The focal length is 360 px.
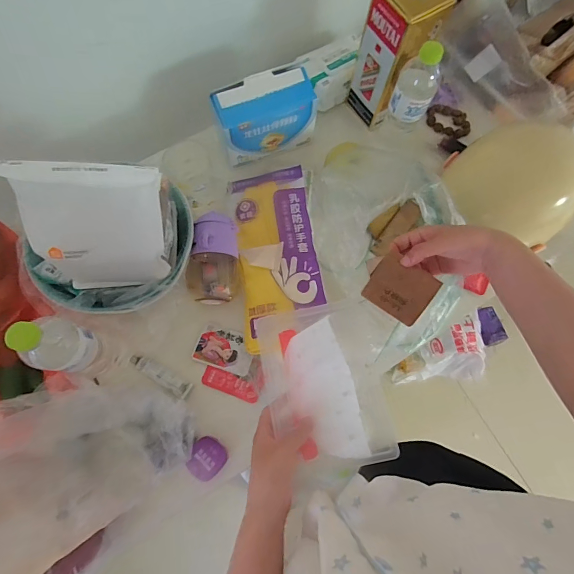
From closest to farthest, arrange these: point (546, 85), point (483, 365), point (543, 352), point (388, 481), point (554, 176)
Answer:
point (543, 352), point (388, 481), point (554, 176), point (546, 85), point (483, 365)

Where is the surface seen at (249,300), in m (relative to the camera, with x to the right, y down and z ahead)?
(-0.062, 0.022, 0.604)

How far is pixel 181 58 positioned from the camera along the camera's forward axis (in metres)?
0.712

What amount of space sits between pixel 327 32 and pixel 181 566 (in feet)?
4.977

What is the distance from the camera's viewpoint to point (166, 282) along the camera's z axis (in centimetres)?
54.5

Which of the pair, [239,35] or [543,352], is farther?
[239,35]

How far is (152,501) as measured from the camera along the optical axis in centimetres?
118.0

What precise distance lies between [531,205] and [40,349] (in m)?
0.771

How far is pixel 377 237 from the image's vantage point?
0.669m

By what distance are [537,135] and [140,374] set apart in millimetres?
766

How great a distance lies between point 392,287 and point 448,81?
0.570m

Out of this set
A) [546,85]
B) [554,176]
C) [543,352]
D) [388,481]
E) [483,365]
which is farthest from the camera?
[483,365]

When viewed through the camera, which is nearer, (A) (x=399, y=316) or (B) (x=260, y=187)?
(A) (x=399, y=316)

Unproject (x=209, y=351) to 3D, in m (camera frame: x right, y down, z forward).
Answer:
(-0.129, 0.107, 0.609)

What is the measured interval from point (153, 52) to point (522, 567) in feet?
2.867

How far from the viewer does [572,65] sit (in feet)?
2.257

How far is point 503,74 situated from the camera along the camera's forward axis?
697 mm

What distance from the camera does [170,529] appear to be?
3.837 feet

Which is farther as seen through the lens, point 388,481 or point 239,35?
point 239,35

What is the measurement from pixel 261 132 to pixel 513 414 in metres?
1.144

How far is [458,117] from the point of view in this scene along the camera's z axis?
2.412 ft

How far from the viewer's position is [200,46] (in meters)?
0.708

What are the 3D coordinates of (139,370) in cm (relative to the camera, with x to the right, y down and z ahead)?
(-24.3, 13.7, 59.9)
